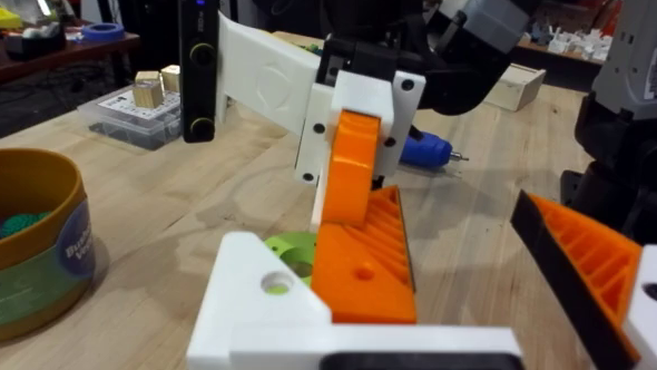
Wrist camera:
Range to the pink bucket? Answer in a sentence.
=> I can't tell, because I don't see any pink bucket.
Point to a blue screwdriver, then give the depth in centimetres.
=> (428, 152), 52.2 centimeters
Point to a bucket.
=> (26, 256)
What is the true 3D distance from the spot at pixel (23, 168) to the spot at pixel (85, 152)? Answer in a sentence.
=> The Euclidean distance from the spot at pixel (23, 168) to the spot at pixel (85, 152) measures 19.2 centimeters.
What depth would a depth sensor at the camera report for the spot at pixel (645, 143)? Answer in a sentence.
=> The spot at pixel (645, 143) lies at roughly 35.6 centimeters from the camera.
